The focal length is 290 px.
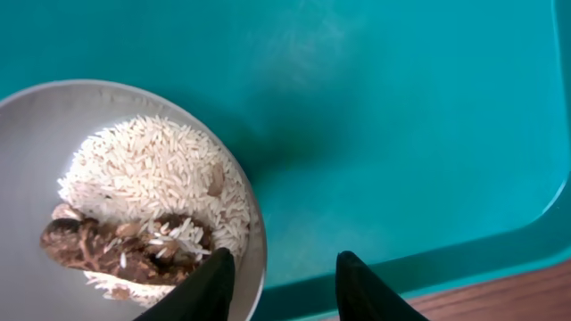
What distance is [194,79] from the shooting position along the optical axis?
137 millimetres

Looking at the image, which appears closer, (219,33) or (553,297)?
(219,33)

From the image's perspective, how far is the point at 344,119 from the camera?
0.458 feet

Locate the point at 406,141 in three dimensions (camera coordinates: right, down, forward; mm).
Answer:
(59, -10, 141)

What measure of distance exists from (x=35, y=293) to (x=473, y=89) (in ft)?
0.722

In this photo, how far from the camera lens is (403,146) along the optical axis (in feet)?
0.465

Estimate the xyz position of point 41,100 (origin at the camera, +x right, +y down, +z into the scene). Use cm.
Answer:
(-8.7, -2.2, 10.1)

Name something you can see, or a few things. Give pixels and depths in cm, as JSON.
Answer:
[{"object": "grey-white bowl", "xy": [36, 178], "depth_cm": 12.8}, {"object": "teal tray", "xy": [401, 107], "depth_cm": 13.9}]

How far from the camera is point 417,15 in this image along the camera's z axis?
132 mm

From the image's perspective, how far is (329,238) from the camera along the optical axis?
0.150 m

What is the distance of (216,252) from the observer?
8.8 cm

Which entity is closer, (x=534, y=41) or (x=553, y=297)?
(x=534, y=41)

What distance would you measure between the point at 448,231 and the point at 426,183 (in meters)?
0.029

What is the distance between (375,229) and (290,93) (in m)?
0.081

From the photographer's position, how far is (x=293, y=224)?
14.9cm

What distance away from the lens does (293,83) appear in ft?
0.451
